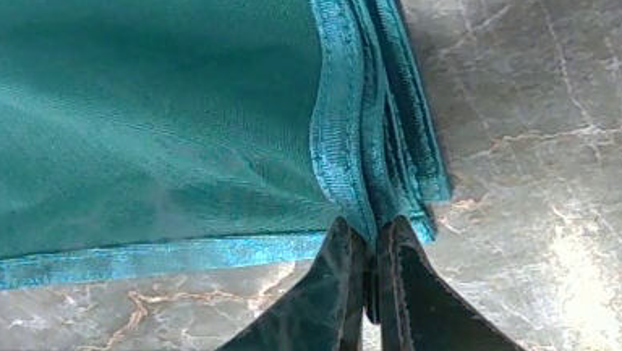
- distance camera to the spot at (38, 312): 278 millimetres
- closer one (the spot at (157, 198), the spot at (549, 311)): The spot at (549, 311)
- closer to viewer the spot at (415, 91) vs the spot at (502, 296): The spot at (415, 91)
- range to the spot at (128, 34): 165 millimetres
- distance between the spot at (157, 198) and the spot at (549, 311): 106 millimetres
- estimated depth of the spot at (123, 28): 165 millimetres
